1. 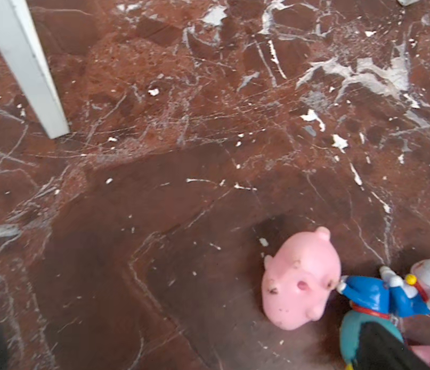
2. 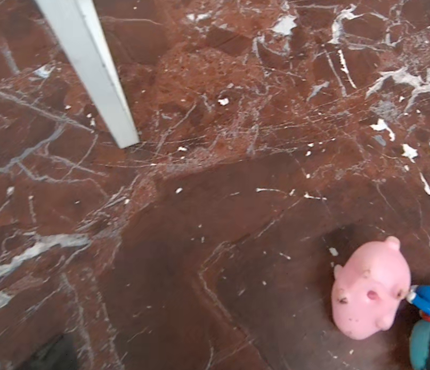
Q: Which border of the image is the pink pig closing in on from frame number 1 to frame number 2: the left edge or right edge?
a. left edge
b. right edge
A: b. right edge
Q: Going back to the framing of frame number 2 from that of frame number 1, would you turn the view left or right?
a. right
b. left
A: b. left
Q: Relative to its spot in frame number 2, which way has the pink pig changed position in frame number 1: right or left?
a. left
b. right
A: a. left
